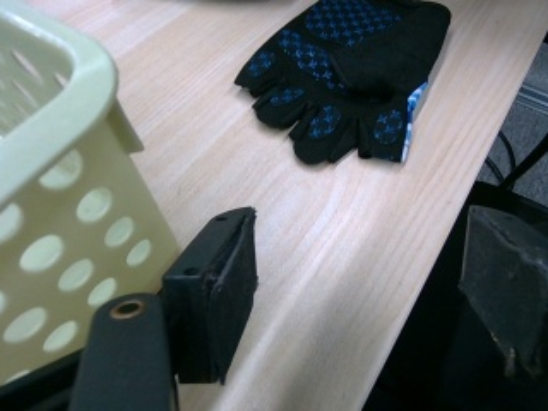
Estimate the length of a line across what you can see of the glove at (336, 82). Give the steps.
Real size ≈ 9.3 cm
Edges: (235, 82), (425, 82)
Size in pixels = 425 - 235 = 190 px
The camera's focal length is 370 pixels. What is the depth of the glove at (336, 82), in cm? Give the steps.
Depth = focal length × real size / size in pixels = 370 × 9.3 / 190 = 18.1 cm
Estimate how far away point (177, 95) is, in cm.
18.4
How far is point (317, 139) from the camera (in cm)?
16.5
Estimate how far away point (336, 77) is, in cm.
17.9
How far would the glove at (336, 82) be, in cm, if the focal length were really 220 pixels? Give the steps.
Depth = focal length × real size / size in pixels = 220 × 9.3 / 190 = 10.8 cm
